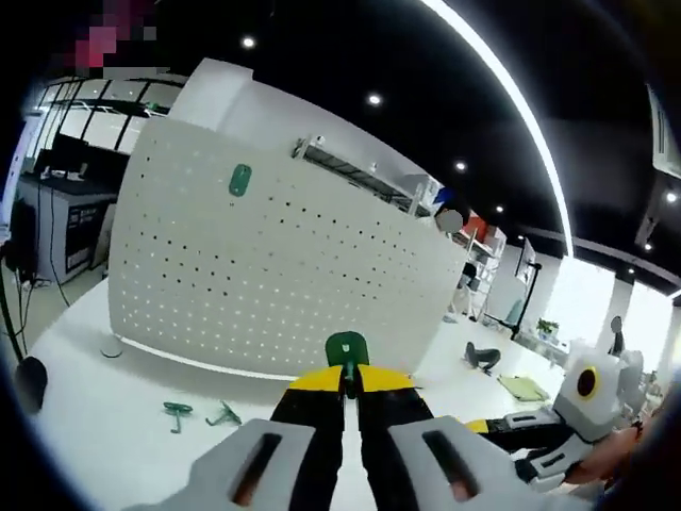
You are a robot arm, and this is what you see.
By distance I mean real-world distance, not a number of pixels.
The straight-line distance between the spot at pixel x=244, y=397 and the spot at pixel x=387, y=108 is 3137 millimetres.
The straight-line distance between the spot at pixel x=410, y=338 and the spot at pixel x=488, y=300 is 4963 millimetres.
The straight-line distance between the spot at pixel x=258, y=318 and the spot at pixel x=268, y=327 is 24 millimetres.
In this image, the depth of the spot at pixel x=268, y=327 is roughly 343 millimetres.
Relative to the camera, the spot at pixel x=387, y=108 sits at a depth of 2401 millimetres.
